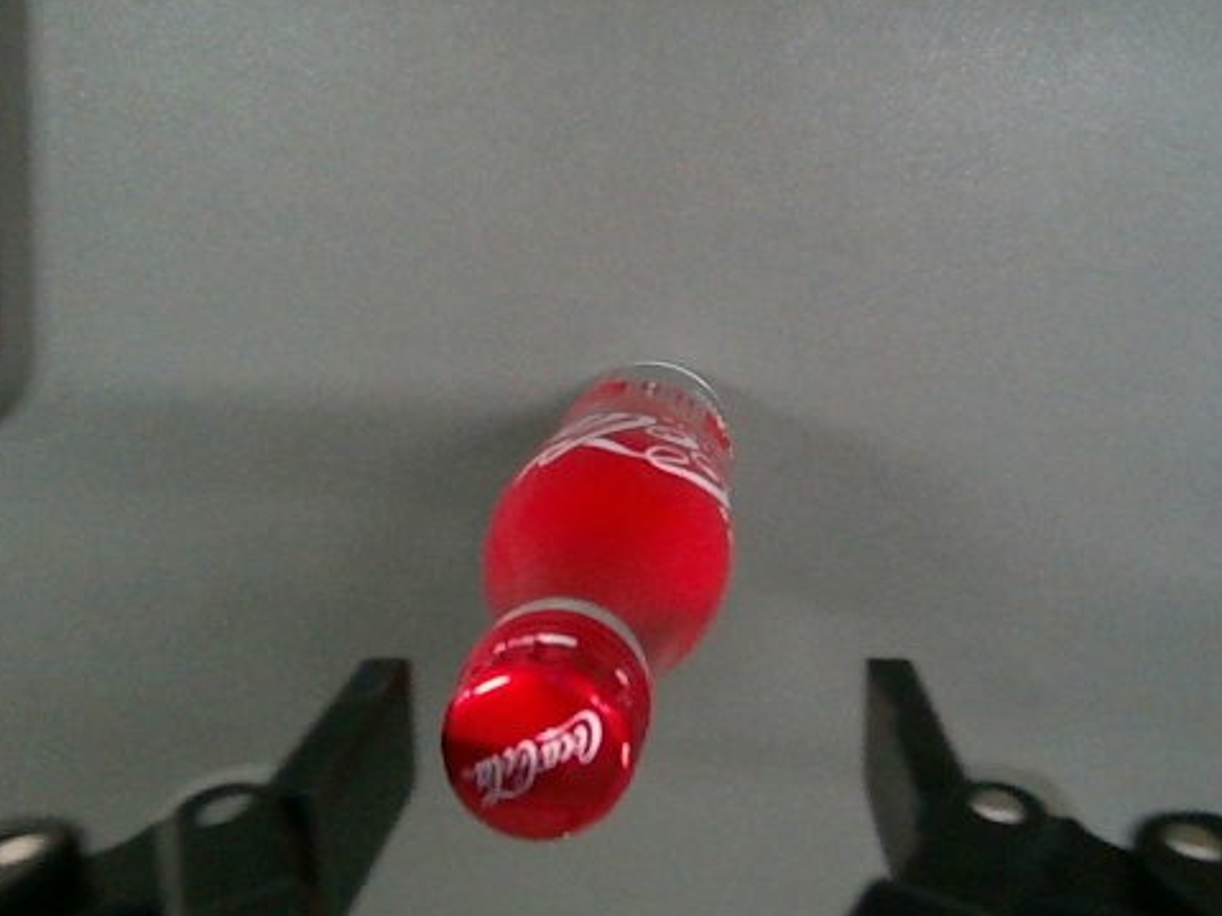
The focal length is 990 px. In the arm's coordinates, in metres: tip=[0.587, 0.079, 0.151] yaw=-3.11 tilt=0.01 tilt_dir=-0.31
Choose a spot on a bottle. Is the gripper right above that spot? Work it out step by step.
Bottle: at (611, 531)
Going straight down, the gripper lands at: (626, 693)
Offset right in the image ≈ -0.004 m
Offset up in the image ≈ 0.020 m
Image right, in the arm's axes = (cos(yaw), sin(yaw)) = (cos(-3.11), sin(-3.11)) = (-1.000, -0.032)
Image up, in the arm's axes = (-sin(yaw), cos(yaw)) = (0.032, -1.000)
Move = offset right × image right + offset up × image up = -0.004 × (-1.000, -0.032) + 0.020 × (0.032, -1.000) = (0.005, -0.020) m
New position = tip + move = (0.587, 0.079) + (0.005, -0.020) = (0.592, 0.059) m
Length of the move = √(0.005² + (-0.020)²) = 0.021 m
Lined up (within 0.02 m)? 0.021 ≥ 0.02, so no
